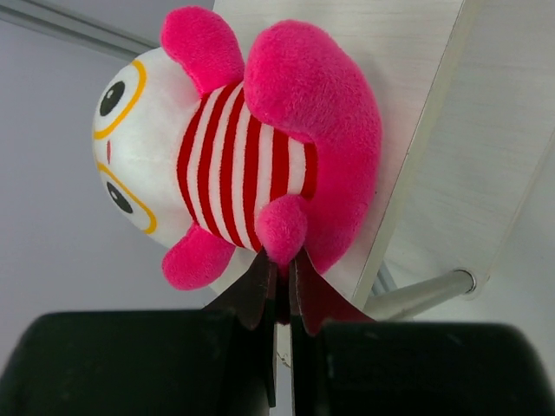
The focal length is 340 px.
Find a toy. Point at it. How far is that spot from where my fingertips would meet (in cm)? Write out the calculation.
Where the fingertips would meet: at (284, 252), depth: about 14.9 cm
Toy: at (222, 153), depth: about 15.4 cm
Ahead = object depth - fingertip depth = 15.4 - 14.9 = 0.5 cm
Right of the fingertips: about -2.8 cm
Down from the fingertips: about -4.4 cm
Distance = sqrt(ahead^2 + right^2 + down^2) = sqrt(0.5^2 + (-2.8)^2 + (-4.4)^2) = 5.2 cm
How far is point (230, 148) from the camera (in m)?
0.152
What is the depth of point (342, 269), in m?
0.174
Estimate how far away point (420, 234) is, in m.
0.430
